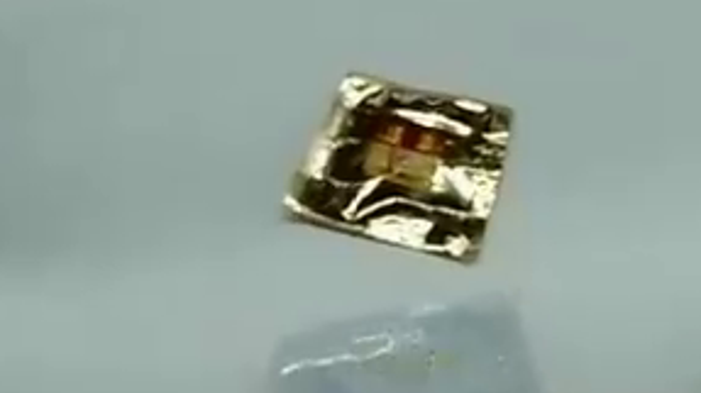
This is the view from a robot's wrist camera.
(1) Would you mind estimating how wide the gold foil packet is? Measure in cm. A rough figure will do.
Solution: A grasp on the gold foil packet requires a jaw opening of about 7 centimeters.
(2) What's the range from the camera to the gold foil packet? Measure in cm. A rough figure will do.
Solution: The distance between the lens and the gold foil packet is 18 centimeters.
